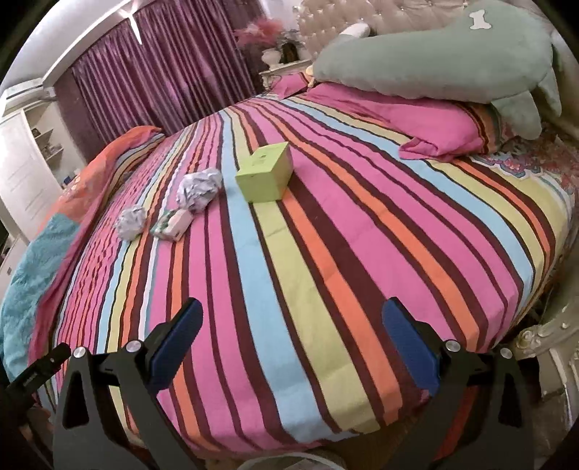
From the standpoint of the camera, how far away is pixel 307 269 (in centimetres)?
21.2

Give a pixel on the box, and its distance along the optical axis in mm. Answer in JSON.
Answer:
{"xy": [266, 172], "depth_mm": 273}

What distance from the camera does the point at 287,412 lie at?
0.132 meters

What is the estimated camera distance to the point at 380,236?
212 mm

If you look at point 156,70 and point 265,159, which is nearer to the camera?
point 265,159

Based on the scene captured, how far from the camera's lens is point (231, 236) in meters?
0.279

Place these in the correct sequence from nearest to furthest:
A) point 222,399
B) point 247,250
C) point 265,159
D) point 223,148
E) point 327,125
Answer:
point 222,399 < point 247,250 < point 265,159 < point 327,125 < point 223,148

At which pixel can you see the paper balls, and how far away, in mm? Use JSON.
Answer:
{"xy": [131, 221], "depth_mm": 350}

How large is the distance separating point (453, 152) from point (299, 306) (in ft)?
0.992

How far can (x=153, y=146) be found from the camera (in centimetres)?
111.4

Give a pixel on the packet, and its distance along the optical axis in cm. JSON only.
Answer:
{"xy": [172, 225], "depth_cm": 30.3}

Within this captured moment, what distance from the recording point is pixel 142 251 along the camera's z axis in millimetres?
326

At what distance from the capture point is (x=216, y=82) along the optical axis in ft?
6.709

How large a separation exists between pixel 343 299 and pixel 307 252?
6.5cm

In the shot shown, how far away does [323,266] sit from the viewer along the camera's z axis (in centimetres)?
20.9

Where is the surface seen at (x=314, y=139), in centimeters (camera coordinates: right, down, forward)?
(4.1, -19.7, 42.1)

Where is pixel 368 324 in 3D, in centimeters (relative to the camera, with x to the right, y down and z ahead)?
(5.9, 6.9, 16.0)

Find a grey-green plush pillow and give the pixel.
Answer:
[434, 54]

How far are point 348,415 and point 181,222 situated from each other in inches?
12.82

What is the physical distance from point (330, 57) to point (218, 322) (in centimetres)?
68.1

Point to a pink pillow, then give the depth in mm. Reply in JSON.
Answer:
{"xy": [427, 123], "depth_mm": 276}

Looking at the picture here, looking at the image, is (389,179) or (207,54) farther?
(207,54)
